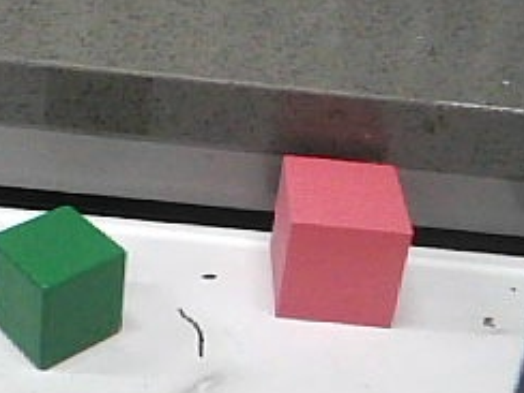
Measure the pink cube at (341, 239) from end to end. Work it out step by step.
True size ≈ 8.2 cm
Endpoints: (333, 322), (349, 161)
Size in the image = sqrt((349 - 333)^2 + (322 - 161)^2) = 162 px
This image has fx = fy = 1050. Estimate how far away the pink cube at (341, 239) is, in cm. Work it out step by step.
Depth = focal length * true size / size in the image = 1050 * 8.2 / 162 = 53.1 cm
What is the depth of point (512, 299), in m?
0.563
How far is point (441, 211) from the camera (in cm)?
59.0
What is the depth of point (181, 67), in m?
0.565
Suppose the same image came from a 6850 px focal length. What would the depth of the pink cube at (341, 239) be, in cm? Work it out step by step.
Depth = focal length * true size / size in the image = 6850 * 8.2 / 162 = 346.7 cm
